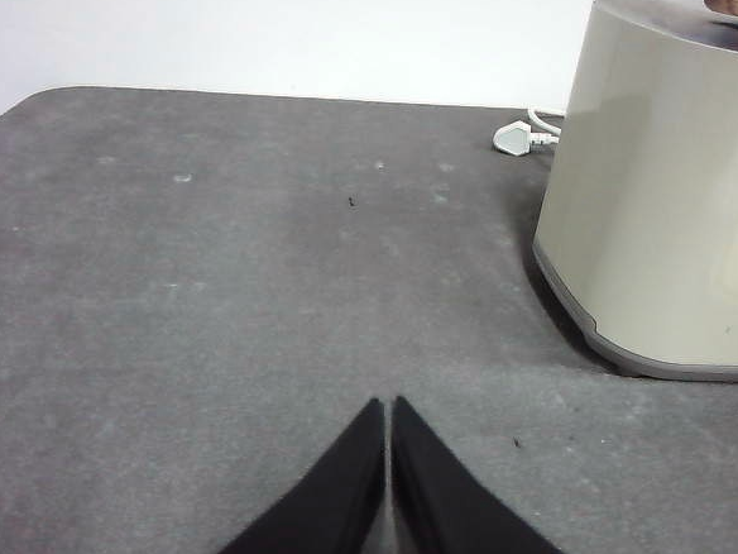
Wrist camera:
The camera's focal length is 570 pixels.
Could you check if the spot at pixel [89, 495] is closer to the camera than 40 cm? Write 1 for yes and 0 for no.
1
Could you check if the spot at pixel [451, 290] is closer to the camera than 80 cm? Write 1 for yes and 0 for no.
1
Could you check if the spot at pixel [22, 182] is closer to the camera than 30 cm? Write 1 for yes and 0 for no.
0
